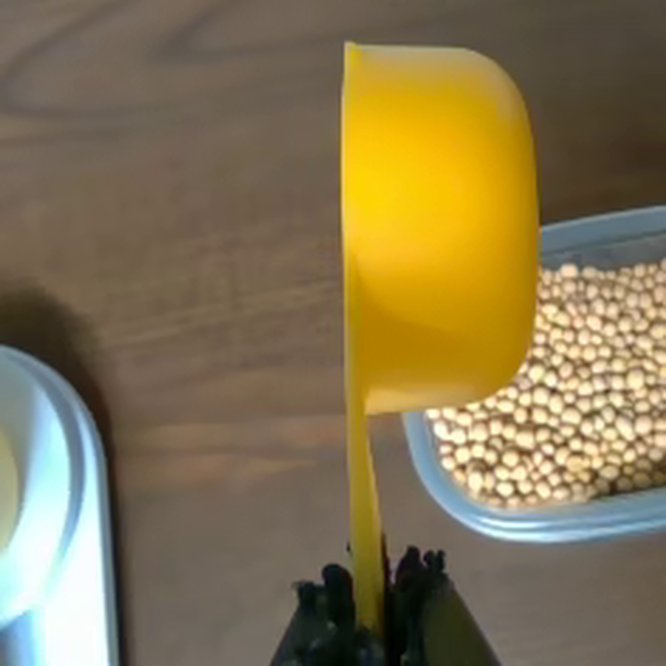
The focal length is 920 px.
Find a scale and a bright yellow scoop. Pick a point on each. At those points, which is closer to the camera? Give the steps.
Scale: at (66, 562), depth ≈ 41.4 cm
Bright yellow scoop: at (444, 224), depth ≈ 10.6 cm
Comparison: 10.6 < 41.4
Answer: bright yellow scoop
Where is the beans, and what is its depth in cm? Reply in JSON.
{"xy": [644, 376], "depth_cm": 37.3}
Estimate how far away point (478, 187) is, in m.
0.107
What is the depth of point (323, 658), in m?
0.080
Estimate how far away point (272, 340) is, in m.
0.452
